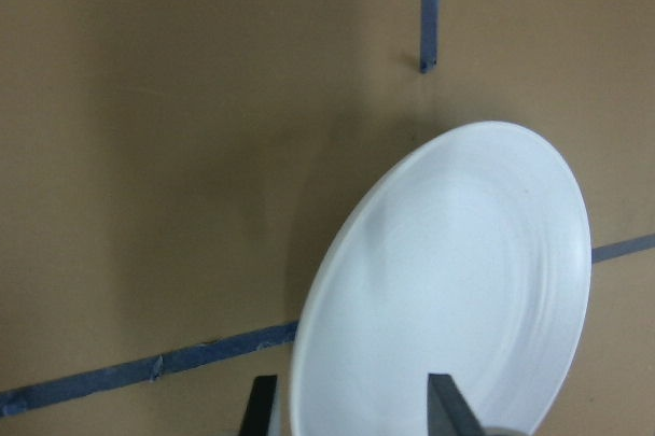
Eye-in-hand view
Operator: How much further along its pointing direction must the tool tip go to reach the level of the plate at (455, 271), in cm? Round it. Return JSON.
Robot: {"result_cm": 12}
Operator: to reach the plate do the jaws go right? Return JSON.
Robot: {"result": true}
